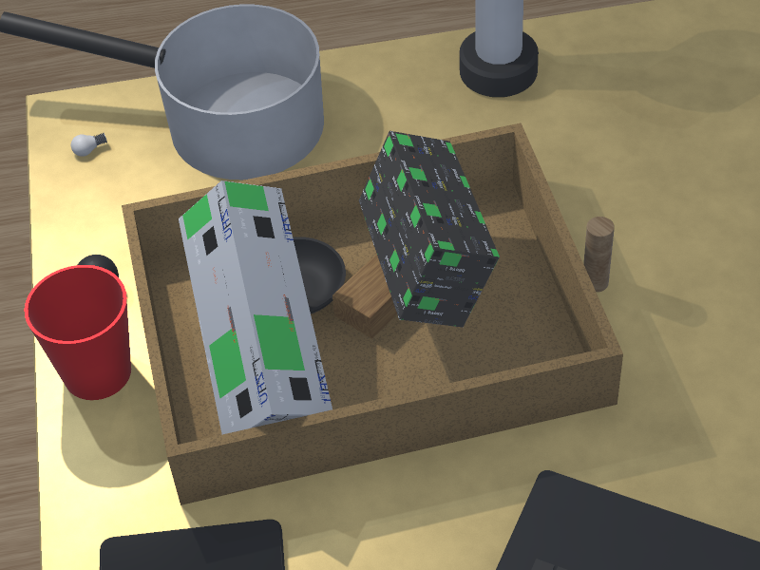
> What's the depth of the cylinder at 598,251 in this frame?
1.41 m, roughly.
> How far from the camera would you say the bulb at 86,143 is?
About 1.60 m.
> Give me the depth of the pot at 221,79.
The camera is 1.67 m from the pot at 221,79.
> please estimate depth for the spot at 541,431
Approximately 1.35 m.
> depth of the cup at 79,316
Its depth is about 1.41 m.
> What distance separates the spot at 483,204 from the camera?
Approximately 1.53 m.
> How far off is the spot at 741,229 from whoever took this picture?
1.50 m.
